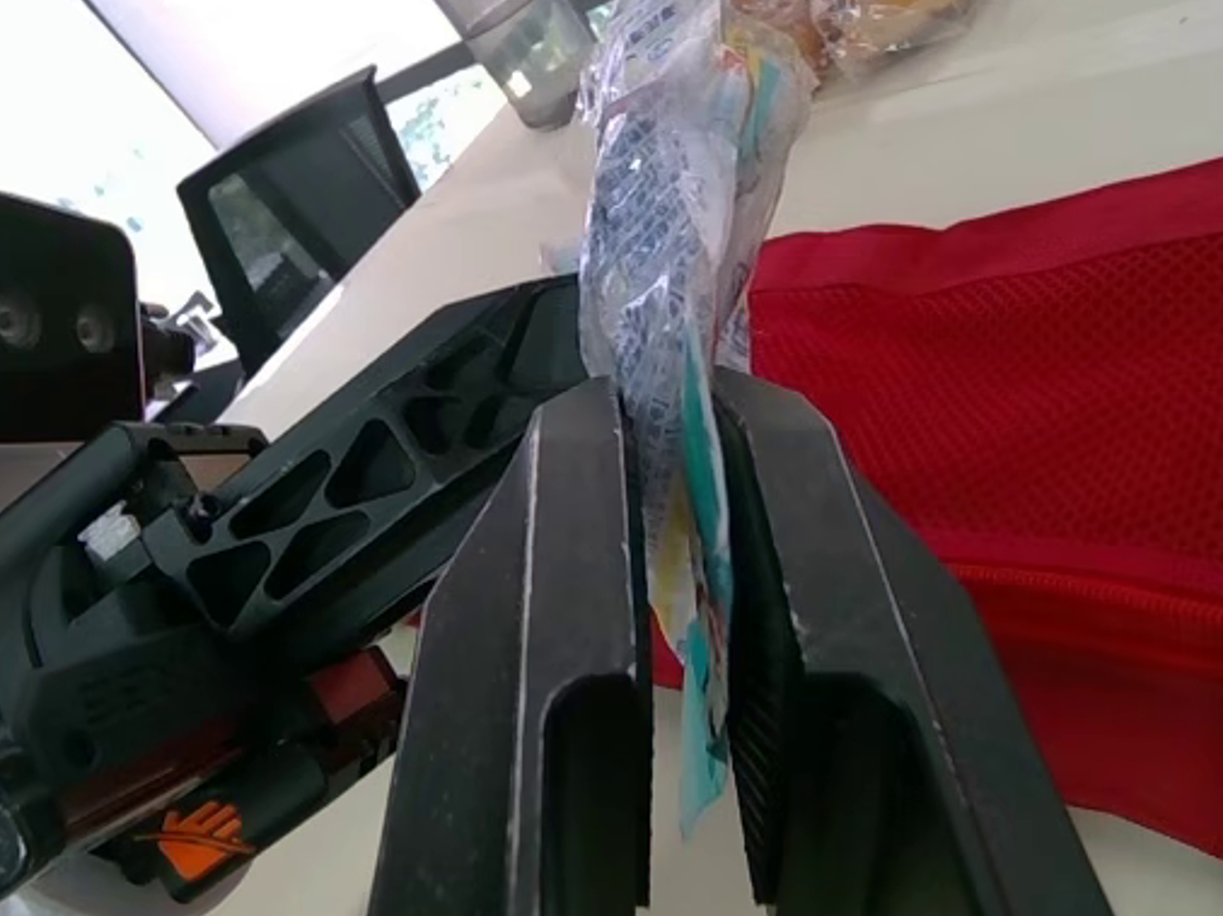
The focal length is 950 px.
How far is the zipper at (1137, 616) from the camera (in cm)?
19.0
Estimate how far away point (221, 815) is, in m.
0.12
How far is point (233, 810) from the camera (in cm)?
11.8
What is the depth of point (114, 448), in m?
0.13
